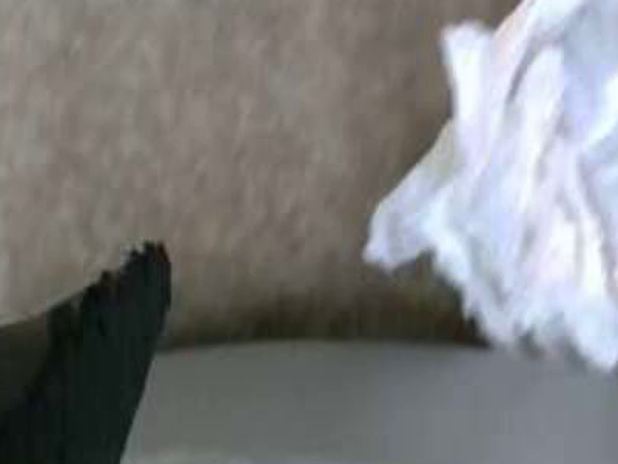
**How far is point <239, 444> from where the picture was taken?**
7.3 in

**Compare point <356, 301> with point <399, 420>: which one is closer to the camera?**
Point <399, 420>

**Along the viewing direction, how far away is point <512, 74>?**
6.7 in

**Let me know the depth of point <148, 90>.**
9.1 in

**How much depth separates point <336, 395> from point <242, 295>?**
2.4 in

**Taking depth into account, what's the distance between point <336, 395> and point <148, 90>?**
3.6 in

